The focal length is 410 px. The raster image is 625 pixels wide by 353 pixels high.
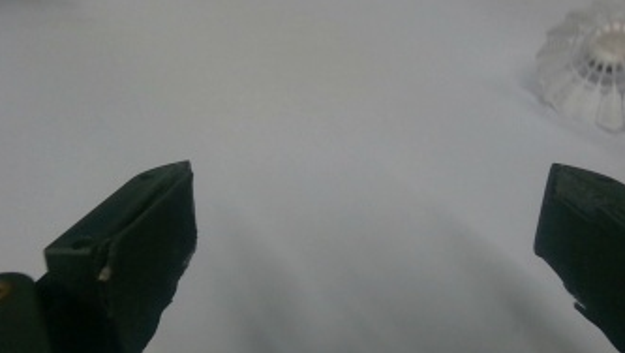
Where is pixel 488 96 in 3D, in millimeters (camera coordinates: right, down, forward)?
(99, -45, 224)

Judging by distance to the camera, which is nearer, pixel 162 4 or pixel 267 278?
pixel 267 278

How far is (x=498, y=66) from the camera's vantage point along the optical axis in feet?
0.79

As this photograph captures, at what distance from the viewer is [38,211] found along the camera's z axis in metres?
0.18

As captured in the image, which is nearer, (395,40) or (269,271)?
(269,271)

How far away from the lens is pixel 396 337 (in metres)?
0.14

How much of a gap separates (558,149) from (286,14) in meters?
0.19

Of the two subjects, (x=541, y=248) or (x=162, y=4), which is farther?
(x=162, y=4)

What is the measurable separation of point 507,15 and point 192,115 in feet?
0.74

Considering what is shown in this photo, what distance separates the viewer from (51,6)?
293 millimetres

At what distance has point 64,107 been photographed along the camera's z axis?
0.728 feet

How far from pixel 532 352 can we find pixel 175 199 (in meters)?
0.13

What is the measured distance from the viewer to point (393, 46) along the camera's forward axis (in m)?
0.26

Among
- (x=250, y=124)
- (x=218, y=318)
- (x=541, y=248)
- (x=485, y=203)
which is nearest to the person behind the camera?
(x=541, y=248)

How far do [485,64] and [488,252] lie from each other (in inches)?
5.20

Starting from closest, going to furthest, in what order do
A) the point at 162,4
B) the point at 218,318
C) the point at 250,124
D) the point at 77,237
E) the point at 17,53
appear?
1. the point at 77,237
2. the point at 218,318
3. the point at 250,124
4. the point at 17,53
5. the point at 162,4

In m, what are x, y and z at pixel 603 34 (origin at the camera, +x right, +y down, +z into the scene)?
(0.147, -0.072, 0.198)

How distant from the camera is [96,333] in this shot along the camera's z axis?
0.209 feet

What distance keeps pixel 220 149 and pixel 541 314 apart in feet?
0.50

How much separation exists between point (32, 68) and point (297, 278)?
8.30 inches

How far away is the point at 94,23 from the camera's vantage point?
276 millimetres

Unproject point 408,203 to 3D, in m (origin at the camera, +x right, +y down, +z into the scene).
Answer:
(0.042, 0.012, 0.179)

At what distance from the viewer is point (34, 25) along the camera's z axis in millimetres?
275
